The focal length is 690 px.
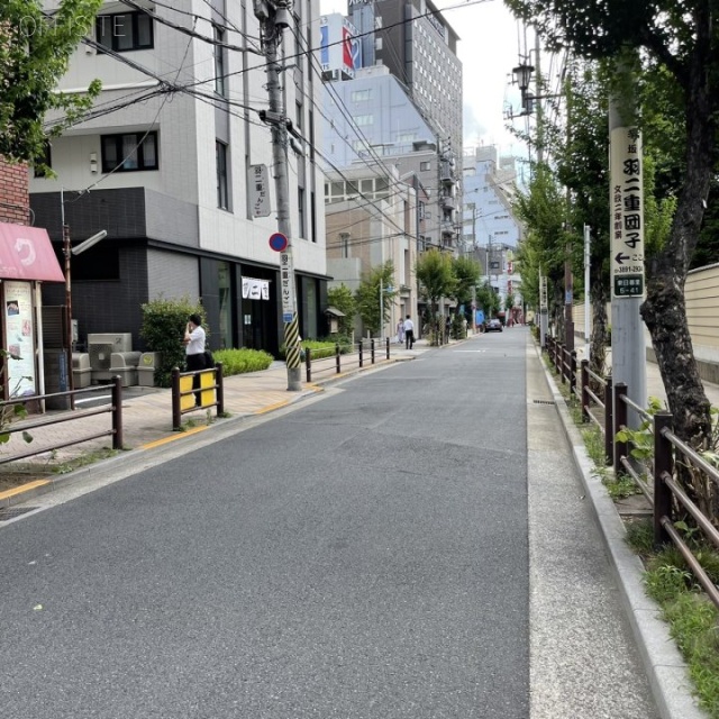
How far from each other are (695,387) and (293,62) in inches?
1038

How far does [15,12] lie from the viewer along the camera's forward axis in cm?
660

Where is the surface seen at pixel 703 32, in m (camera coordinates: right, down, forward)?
(2.26, -2.15, 4.50)

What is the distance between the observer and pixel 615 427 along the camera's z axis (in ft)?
21.2

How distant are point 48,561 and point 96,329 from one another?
13674 mm

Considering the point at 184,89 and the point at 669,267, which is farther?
the point at 184,89

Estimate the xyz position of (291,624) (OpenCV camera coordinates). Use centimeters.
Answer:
(-37, 145, 375)

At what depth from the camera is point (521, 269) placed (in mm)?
40750

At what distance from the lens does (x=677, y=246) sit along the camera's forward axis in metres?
4.70

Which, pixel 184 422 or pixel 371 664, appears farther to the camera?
pixel 184 422

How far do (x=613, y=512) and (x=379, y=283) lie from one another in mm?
37312

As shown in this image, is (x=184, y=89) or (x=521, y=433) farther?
(x=184, y=89)

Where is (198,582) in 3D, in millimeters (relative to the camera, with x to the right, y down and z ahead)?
(-1028, 1422, 4371)

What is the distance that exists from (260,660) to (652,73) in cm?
480

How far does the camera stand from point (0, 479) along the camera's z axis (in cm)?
731

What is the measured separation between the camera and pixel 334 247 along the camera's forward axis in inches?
1869

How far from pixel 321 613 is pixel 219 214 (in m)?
18.6

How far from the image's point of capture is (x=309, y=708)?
2920 millimetres

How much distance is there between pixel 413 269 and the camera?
156 feet

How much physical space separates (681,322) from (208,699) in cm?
373

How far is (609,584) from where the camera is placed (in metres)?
4.33

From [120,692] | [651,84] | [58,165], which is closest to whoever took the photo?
[120,692]

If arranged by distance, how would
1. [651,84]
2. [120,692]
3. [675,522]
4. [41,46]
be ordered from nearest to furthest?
[120,692] < [675,522] < [651,84] < [41,46]
